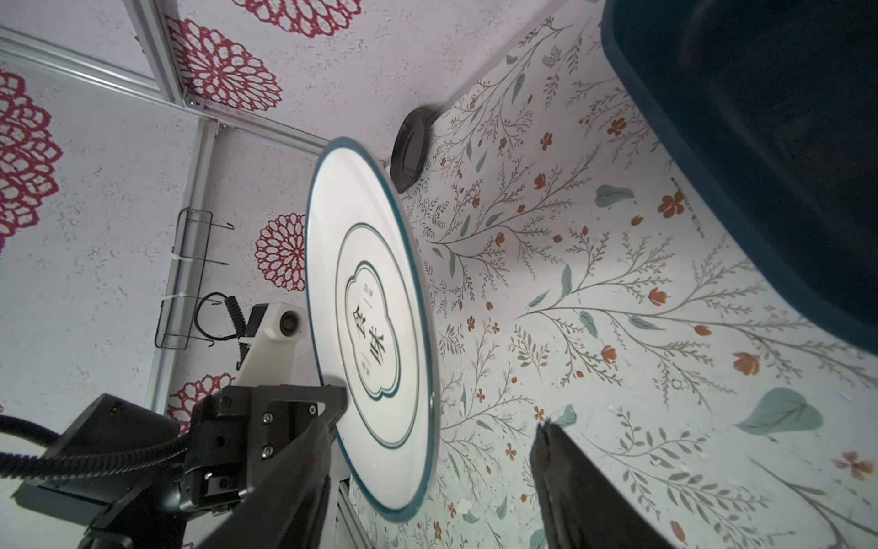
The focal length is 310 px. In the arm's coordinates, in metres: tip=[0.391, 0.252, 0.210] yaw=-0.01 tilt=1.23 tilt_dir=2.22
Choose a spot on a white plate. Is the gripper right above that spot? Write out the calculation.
White plate: at (367, 307)
Where the gripper would land: (705, 416)
Error right in the image ≈ -0.070 m
Error up in the image ≈ 0.055 m
Image right, in the arm's axes = (cos(yaw), sin(yaw)) = (cos(-0.01), sin(-0.01)) = (1.000, -0.010)
Image up, in the arm's axes = (-sin(yaw), cos(yaw)) = (0.010, 1.000)
Move = error right * image right + error up * image up = -0.070 * (1.000, -0.010) + 0.055 * (0.010, 1.000) = (-0.069, 0.056) m
Goal = tip + move = (0.391, 0.252) + (-0.069, 0.056) = (0.322, 0.308) m
Distance to move = sqrt((-0.069)^2 + 0.056^2) = 0.089 m
Lined up (within 0.02 m)? 0.089 >= 0.02, so no
